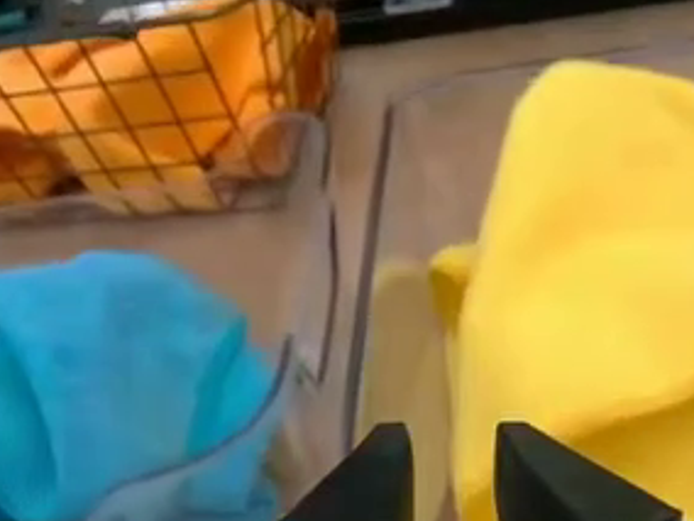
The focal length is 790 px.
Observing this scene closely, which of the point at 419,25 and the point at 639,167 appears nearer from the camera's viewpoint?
the point at 639,167

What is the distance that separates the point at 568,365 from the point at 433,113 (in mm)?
325

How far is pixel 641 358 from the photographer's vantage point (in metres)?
0.200

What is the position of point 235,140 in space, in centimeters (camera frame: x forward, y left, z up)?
(44.5, 6.1, 6.5)

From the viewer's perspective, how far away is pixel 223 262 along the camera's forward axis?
0.429 m

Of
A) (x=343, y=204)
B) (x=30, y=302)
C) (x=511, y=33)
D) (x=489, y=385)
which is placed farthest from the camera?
(x=511, y=33)

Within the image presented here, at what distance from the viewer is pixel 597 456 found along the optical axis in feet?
0.642

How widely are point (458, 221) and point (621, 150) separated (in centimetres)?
15.7

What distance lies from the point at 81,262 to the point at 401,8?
36.6cm

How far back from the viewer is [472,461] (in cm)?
21.0

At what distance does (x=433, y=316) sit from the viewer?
357 millimetres

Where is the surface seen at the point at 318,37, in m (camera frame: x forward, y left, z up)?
(0.531, 0.018, 0.143)

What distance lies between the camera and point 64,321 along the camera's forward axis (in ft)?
0.936

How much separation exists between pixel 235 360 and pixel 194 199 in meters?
0.179

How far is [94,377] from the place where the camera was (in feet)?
0.897

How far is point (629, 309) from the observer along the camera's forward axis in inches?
8.48

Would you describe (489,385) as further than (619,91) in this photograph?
No

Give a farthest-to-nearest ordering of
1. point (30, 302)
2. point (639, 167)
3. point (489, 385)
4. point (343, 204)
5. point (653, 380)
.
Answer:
point (343, 204), point (30, 302), point (639, 167), point (489, 385), point (653, 380)

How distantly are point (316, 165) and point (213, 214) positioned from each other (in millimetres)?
69

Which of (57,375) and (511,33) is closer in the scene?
(57,375)

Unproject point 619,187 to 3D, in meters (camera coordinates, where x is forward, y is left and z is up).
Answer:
(0.254, -0.088, 0.023)

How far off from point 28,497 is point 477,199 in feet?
0.871

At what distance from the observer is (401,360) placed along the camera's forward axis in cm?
34.0
